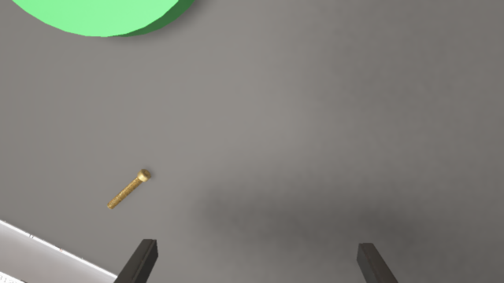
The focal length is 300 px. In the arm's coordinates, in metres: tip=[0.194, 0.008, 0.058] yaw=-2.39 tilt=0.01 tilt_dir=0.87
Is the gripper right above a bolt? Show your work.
Bolt: at (130, 188)
Going straight down, the gripper lands at: (258, 193)
Offset right in the image ≈ -0.080 m
Offset up in the image ≈ 0.005 m
Image right, in the arm's axes = (cos(yaw), sin(yaw)) = (cos(-2.39), sin(-2.39)) = (-0.731, -0.683)
Image up, in the arm's axes = (-sin(yaw), cos(yaw)) = (0.683, -0.731)
Move = offset right · image right + offset up · image up = -0.080 · (-0.731, -0.683) + 0.005 · (0.683, -0.731) = (0.062, 0.051) m
New position = tip + move = (0.194, 0.008) + (0.062, 0.051) = (0.256, 0.059) m
Distance to move = √(0.062² + 0.051²) = 0.080 m
Lined up (within 0.02 m)? 0.080 ≥ 0.02, so no
